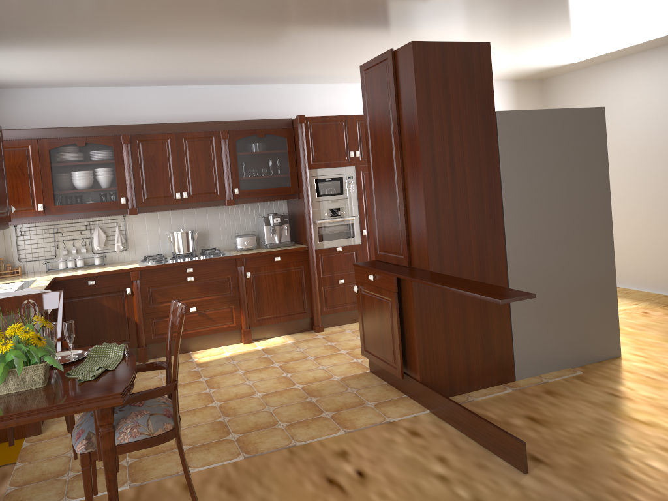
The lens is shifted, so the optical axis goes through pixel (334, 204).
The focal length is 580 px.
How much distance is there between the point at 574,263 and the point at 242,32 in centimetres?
274

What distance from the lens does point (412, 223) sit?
3652mm

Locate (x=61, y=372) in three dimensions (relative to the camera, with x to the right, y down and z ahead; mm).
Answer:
(-1021, 629, 2163)

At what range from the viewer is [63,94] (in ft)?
17.1

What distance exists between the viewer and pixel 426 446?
9.71ft

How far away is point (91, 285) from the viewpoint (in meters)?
4.76

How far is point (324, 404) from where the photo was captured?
3612mm

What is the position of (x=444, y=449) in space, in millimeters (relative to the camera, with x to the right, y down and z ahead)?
(558, 1238, 2908)

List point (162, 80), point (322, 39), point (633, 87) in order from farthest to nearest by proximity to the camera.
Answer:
point (633, 87), point (162, 80), point (322, 39)

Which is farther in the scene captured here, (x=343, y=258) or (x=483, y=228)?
(x=343, y=258)

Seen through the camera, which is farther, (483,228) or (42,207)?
(42,207)

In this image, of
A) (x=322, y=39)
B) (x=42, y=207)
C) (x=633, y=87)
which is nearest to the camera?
(x=322, y=39)

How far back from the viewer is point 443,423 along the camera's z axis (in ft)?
10.6

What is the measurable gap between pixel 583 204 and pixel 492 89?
3.45ft

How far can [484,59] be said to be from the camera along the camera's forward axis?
143 inches

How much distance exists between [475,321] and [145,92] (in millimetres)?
3710

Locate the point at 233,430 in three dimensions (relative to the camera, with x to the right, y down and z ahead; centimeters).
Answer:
(-58, 131, 333)

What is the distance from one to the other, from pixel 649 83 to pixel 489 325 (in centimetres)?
362

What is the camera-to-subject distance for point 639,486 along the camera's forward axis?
8.00 ft

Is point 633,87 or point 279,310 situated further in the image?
point 633,87

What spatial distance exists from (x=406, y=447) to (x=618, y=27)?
3725mm

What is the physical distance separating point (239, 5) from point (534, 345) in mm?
2831

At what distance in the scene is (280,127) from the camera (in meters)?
5.48
